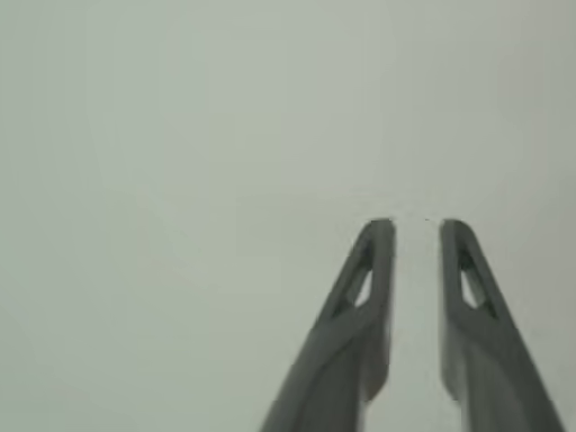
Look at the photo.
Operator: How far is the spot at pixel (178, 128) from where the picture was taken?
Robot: ~689 millimeters
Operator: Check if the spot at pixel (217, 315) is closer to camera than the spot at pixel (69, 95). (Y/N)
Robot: N
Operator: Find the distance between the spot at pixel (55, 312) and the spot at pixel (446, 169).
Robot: ~586 millimeters
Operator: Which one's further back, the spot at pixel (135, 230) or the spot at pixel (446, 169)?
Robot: the spot at pixel (135, 230)
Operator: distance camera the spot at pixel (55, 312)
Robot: ~870 millimeters
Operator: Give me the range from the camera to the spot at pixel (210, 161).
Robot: ~707 millimeters
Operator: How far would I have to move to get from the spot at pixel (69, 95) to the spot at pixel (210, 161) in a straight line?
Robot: ~166 millimeters
